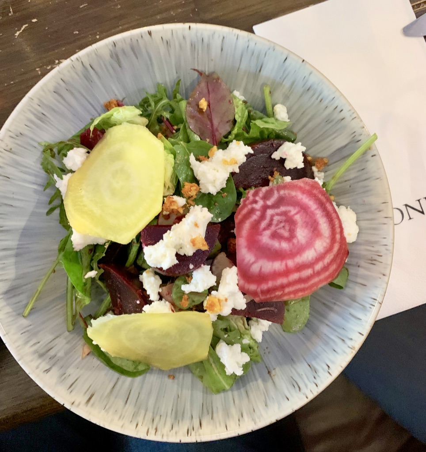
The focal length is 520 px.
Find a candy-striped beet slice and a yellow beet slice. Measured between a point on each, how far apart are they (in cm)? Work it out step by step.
Candy-striped beet slice: pixel (288, 241), depth ≈ 28.2 cm
Yellow beet slice: pixel (155, 337), depth ≈ 27.2 cm
Offset across the image ≈ 8.8 cm
Depth offset = 28.2 − 27.2 = 1.0 cm
Distance = √(offset across the image² + depth offset²) = √(8.8² + 1.0²) = 8.9 cm
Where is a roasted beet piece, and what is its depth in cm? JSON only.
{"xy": [266, 166], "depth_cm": 28.9}
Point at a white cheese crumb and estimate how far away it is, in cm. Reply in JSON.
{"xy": [179, 239], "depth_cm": 26.7}
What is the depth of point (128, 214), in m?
0.269
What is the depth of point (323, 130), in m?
0.292
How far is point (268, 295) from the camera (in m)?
0.279
